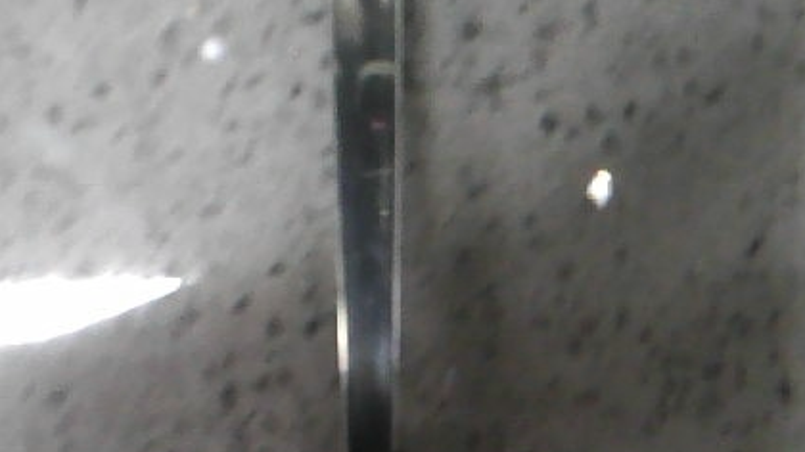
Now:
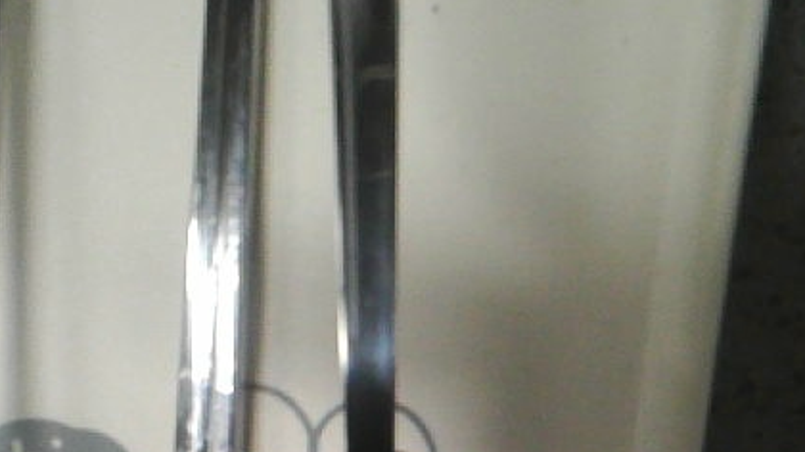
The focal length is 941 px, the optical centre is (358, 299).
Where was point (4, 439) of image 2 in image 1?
out of view
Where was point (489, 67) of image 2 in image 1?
out of view
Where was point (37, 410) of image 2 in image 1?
out of view
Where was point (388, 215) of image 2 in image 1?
moved
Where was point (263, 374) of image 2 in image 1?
out of view
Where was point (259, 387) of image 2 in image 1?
out of view
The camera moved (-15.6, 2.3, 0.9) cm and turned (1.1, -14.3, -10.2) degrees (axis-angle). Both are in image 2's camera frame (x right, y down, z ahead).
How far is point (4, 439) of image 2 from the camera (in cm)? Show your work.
In image 1: out of view, so can't triangulate
Depth by eye ≈ 18.5 cm
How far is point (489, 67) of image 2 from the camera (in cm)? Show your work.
In image 1: out of view, so can't triangulate
Depth by eye ≈ 14.8 cm
